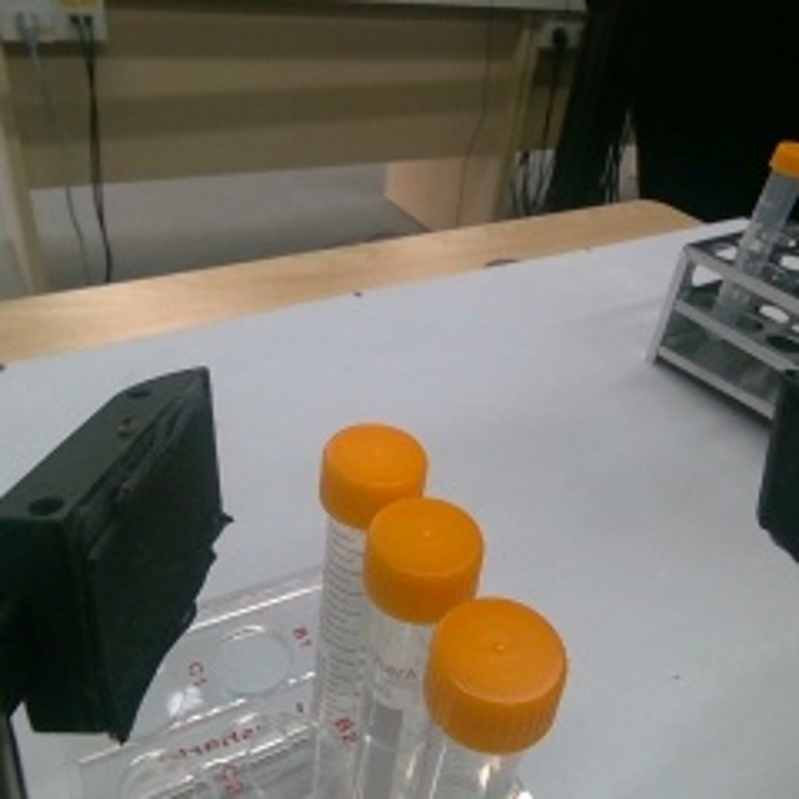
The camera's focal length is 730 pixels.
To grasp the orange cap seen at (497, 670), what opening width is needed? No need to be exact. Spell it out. Two centimetres.
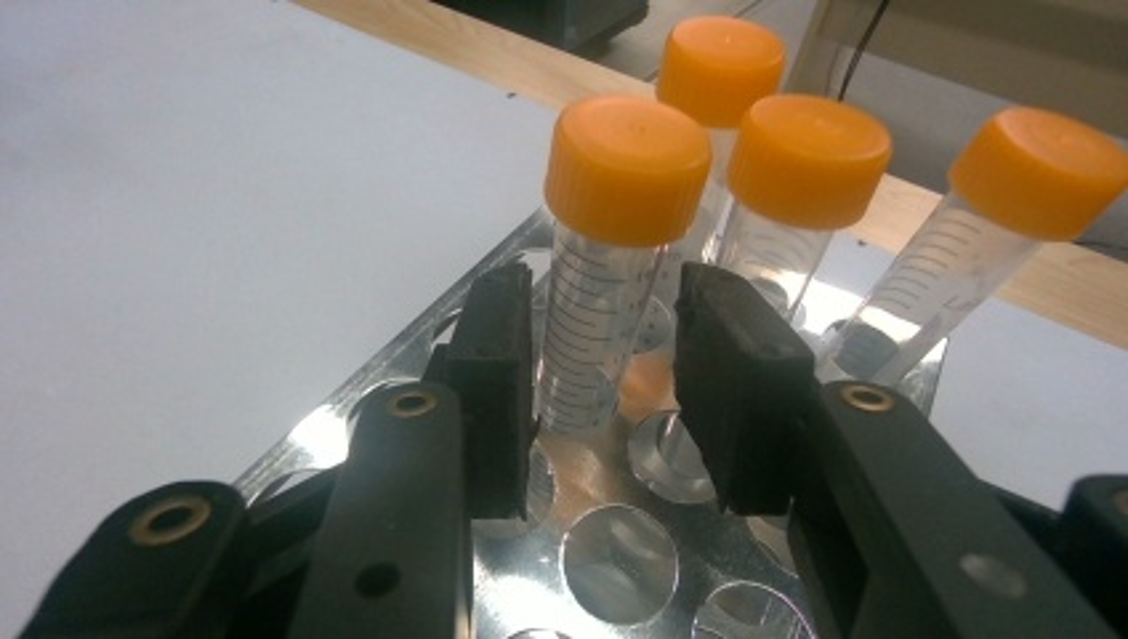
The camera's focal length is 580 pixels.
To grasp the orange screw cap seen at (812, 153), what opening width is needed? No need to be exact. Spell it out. Two centimetres.
